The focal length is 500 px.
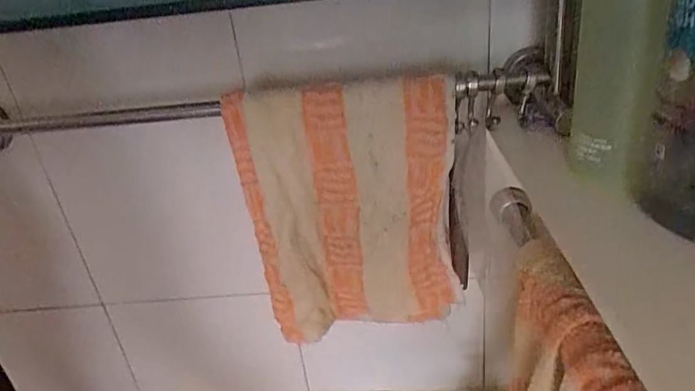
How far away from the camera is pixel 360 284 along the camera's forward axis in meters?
0.409

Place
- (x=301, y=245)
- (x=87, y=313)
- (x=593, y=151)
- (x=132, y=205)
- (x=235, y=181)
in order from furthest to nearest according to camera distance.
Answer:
(x=87, y=313) > (x=132, y=205) > (x=235, y=181) > (x=301, y=245) > (x=593, y=151)

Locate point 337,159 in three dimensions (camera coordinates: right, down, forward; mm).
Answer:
(-7, -26, 361)

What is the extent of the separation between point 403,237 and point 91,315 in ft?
1.208

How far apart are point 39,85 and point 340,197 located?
0.277 m

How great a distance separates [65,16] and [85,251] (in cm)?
29.2

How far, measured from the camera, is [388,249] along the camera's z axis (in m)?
0.389

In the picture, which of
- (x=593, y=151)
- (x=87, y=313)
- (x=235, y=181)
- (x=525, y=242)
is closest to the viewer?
(x=593, y=151)

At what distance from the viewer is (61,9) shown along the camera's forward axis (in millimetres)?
282

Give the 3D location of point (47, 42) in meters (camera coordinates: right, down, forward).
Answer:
(-0.241, -0.123, 0.400)

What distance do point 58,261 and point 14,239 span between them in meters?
0.045

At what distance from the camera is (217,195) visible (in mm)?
448

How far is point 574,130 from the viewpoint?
29.0 centimetres

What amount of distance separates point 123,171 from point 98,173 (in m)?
0.026

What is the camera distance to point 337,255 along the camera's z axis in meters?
0.396

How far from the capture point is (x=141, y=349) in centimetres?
56.0

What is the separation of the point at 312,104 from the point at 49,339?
0.429 meters

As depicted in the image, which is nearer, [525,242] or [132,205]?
[525,242]

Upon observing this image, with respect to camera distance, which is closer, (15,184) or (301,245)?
(301,245)

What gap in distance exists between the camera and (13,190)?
47.0cm

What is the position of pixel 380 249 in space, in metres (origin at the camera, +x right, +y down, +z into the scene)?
(0.026, 0.042, 0.390)

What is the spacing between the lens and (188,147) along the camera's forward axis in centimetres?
41.7

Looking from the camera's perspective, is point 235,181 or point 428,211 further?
point 235,181
